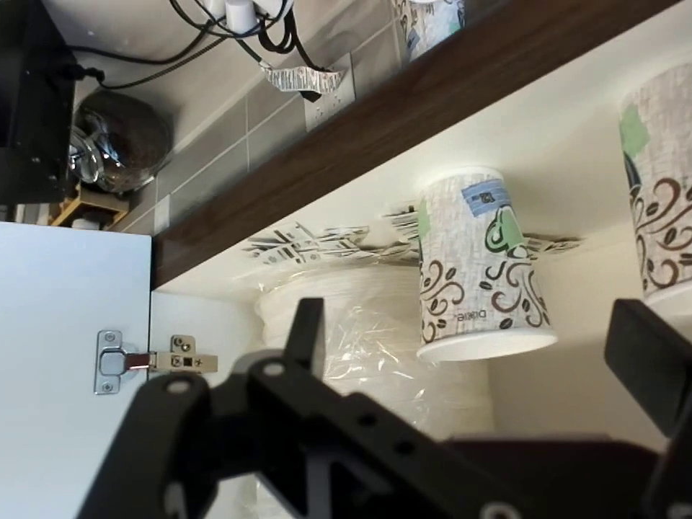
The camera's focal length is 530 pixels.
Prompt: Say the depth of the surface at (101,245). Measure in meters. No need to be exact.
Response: It's 0.51m away.

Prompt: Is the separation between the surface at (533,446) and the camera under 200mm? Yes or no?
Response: Yes

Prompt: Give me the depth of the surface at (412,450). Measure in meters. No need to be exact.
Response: The depth is 0.08m.

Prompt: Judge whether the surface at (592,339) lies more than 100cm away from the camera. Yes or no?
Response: No

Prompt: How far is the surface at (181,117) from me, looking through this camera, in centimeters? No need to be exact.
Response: 130cm.

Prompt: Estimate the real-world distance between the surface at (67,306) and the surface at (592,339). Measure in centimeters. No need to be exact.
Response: Somewhere around 49cm.

